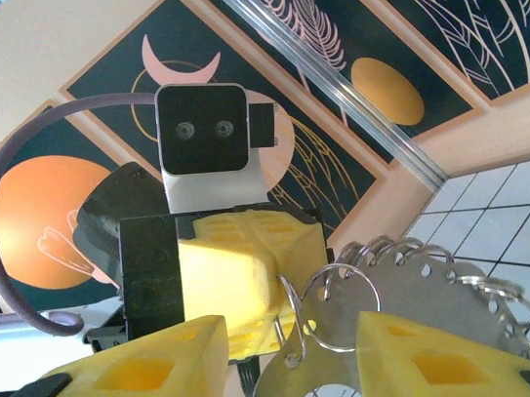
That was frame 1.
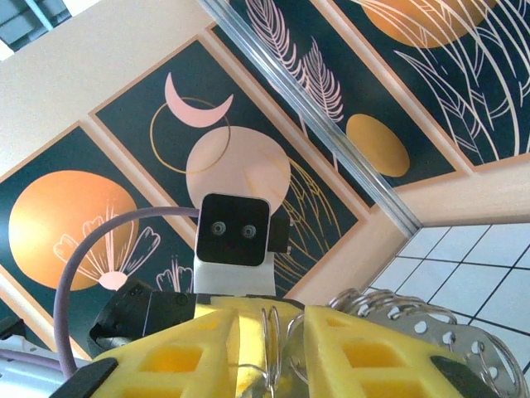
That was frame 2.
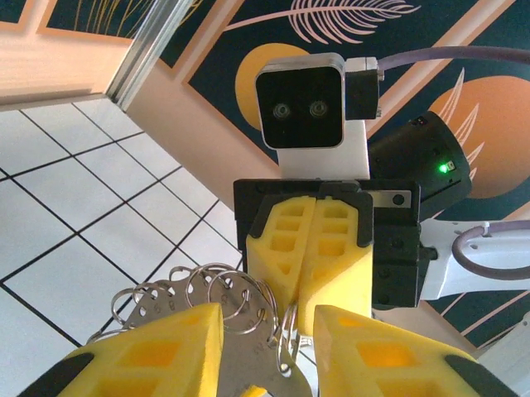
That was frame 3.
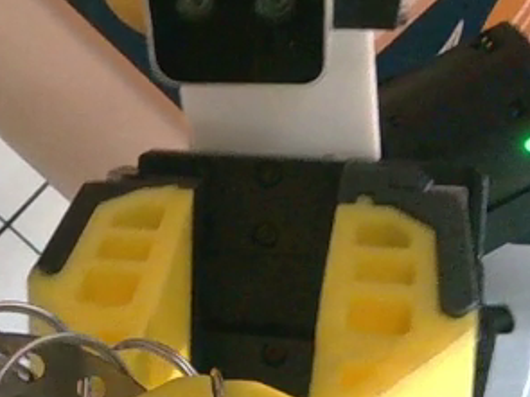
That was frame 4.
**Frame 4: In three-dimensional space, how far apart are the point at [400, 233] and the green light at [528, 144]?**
11cm

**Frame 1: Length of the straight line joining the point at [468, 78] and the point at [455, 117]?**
11cm

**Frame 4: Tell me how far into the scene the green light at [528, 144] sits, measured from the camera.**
24cm

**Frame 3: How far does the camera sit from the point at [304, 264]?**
12cm

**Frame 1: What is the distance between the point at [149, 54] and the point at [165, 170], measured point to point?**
73cm

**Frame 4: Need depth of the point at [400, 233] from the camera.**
15cm

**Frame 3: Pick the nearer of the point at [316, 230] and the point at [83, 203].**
the point at [316, 230]

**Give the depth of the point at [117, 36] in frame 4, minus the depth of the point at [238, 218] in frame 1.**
51cm

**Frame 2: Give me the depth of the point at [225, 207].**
19cm

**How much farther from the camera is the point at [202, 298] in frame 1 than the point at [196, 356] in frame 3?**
5cm

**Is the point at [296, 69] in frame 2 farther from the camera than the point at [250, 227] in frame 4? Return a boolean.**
true

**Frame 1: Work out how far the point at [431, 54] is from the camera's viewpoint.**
60cm

